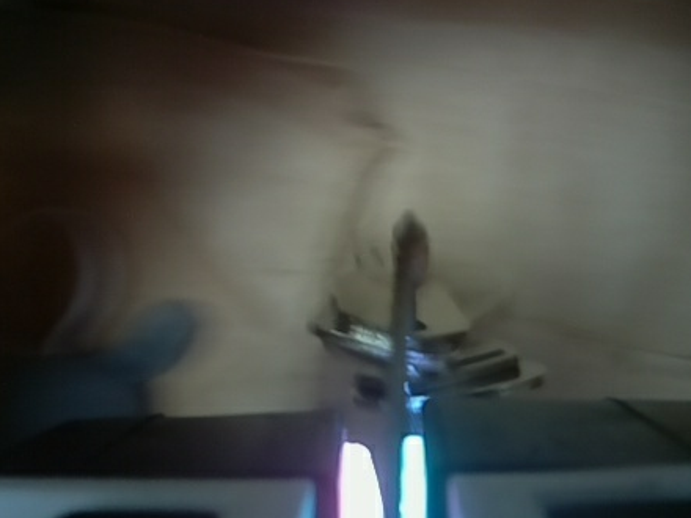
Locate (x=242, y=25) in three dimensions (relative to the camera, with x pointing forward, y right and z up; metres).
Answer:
(0.145, -0.029, 0.065)

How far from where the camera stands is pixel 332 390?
149mm

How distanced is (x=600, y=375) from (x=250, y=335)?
0.101 metres

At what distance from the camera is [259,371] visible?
15.2cm

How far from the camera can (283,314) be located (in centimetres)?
15.1

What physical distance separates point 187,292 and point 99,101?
0.062 metres

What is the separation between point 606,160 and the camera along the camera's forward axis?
13.9 cm

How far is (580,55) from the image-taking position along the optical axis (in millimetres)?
134

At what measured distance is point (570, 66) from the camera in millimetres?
135

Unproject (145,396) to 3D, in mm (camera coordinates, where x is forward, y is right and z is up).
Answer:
(156, -60, -41)

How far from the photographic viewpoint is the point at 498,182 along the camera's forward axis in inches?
5.64

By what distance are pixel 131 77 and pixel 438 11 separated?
0.089 metres

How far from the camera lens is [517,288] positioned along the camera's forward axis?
14.5 cm

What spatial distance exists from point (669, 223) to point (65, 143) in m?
0.176

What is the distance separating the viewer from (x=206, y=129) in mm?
149

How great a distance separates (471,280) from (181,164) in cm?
9.0

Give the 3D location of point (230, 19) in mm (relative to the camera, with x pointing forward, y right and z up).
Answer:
(145, -33, 67)

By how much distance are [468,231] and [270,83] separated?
0.069m
